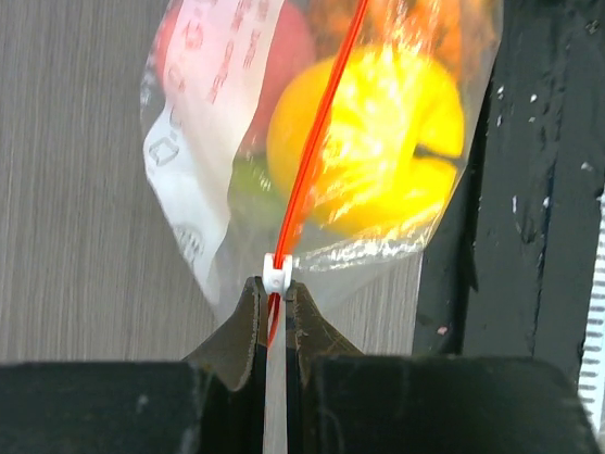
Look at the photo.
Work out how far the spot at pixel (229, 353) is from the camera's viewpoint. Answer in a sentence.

I'd estimate 8.3 cm.

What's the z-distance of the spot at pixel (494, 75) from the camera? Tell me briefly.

35.6 cm from the camera.

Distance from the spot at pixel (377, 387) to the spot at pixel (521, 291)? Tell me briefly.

Just about 36.8 cm.

